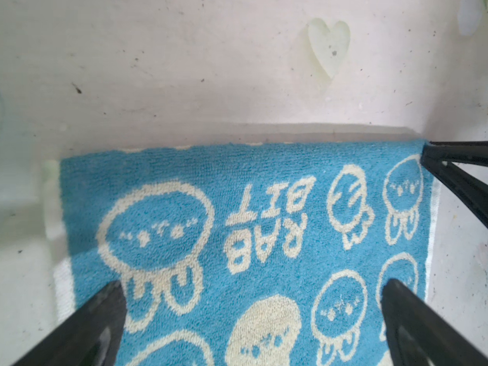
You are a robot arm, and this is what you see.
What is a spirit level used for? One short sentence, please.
It is used to check whether a surface is perfectly horizontal or vertical.
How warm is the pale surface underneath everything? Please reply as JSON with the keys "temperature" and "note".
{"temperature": null, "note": "The photo can't show how warm the surface is."}
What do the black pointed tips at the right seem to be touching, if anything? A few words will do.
The corner of a blue towel
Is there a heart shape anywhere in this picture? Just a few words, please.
Yes, near the top.
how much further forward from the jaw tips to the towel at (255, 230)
0.053 meters.
